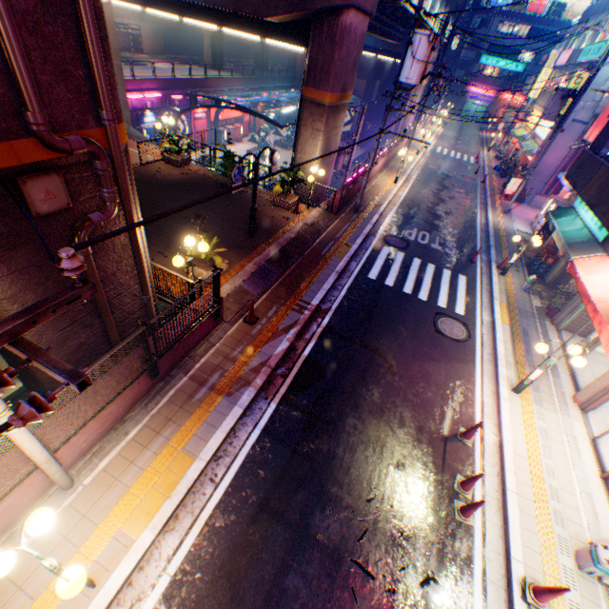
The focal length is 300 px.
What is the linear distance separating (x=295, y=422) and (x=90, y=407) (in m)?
4.32

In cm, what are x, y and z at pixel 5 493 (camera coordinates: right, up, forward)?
(-441, -278, 449)

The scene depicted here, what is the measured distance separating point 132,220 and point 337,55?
11.8 metres

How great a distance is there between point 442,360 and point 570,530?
4767 millimetres

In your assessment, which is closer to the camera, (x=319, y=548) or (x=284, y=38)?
(x=319, y=548)

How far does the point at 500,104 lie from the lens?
59.0 meters

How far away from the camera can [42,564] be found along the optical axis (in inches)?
190

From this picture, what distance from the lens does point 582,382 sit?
10.2 meters

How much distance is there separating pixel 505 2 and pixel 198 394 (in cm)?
7961

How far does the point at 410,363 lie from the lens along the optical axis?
9695 millimetres

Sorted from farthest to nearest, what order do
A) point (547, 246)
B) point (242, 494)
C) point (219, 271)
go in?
point (547, 246)
point (219, 271)
point (242, 494)

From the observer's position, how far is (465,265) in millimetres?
15266

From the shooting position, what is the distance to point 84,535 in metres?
5.16

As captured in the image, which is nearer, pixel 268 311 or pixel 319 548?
pixel 319 548

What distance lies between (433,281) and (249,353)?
917cm

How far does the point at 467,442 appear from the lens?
7973 mm

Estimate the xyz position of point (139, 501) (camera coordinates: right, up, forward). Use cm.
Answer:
(-305, -365, 563)

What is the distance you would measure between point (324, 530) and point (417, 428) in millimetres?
3467

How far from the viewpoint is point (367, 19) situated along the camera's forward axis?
534 inches

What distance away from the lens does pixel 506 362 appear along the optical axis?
10211 millimetres

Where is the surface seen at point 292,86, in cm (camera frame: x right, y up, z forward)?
(-197, 3624, 5053)

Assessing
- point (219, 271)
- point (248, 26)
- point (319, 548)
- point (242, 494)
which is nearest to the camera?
point (319, 548)

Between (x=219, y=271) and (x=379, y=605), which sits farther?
(x=219, y=271)
